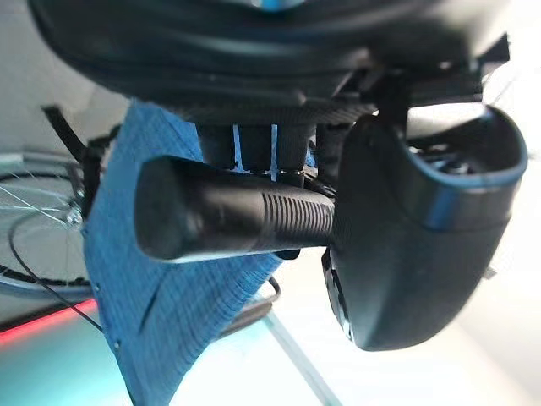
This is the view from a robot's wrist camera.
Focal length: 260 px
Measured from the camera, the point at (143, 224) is 9 centimetres away.
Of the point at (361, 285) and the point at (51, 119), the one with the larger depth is the point at (51, 119).
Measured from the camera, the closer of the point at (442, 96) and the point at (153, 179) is the point at (442, 96).
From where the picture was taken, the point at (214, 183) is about 9 centimetres away.
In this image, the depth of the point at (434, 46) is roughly 5 centimetres.
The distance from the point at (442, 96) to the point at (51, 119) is 82 centimetres.
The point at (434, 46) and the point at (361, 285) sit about 6 centimetres from each other.
